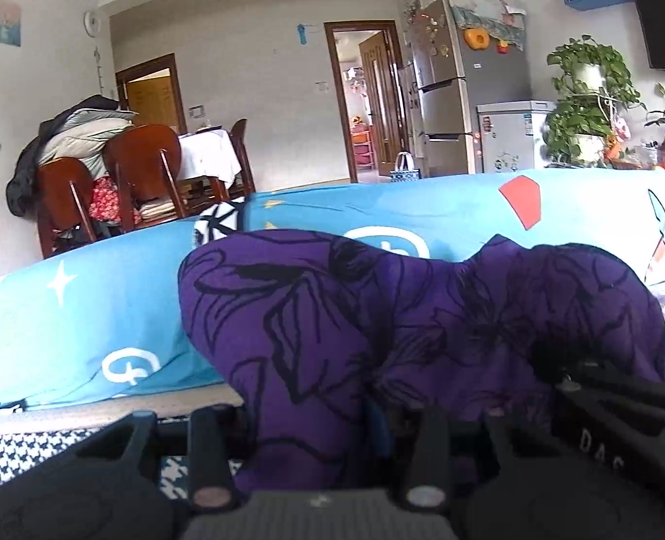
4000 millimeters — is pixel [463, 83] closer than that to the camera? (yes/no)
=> Yes
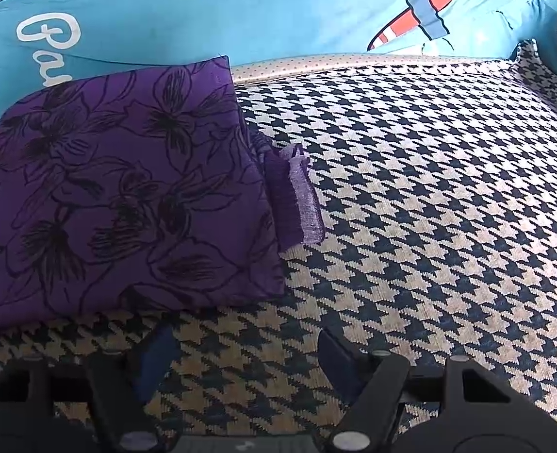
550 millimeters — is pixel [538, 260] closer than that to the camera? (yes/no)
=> Yes
